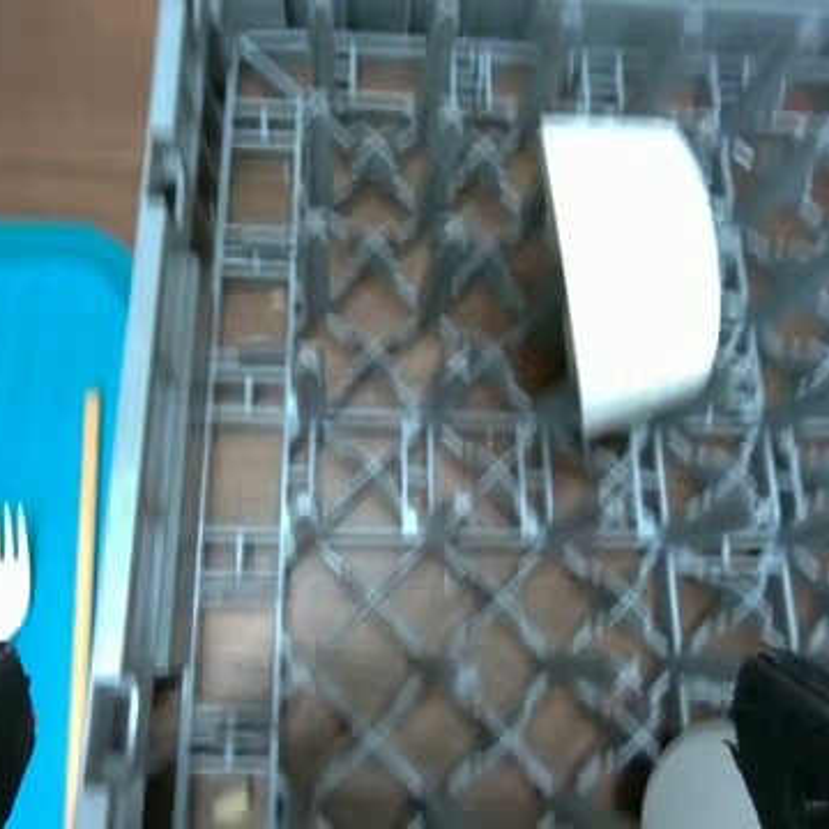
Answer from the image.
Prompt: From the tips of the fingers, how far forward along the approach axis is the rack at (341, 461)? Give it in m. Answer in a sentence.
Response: Projected onto the approach axis, the distance from the fingertips to the rack at (341, 461) comes to 0.220 meters.

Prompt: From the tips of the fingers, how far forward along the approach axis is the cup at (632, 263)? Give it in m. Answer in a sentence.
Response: Projected onto the approach axis, the distance from the fingertips to the cup at (632, 263) comes to 0.156 meters.

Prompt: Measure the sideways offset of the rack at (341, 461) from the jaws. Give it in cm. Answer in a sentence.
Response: Taken left-right from the claw, the rack at (341, 461) is located 2.0 centimeters left.

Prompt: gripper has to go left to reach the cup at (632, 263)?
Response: No

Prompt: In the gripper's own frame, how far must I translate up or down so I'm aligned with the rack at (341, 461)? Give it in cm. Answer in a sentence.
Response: In gripper coordinates, the vertical correction needed to align with the rack at (341, 461) is 8.7 centimeters down.

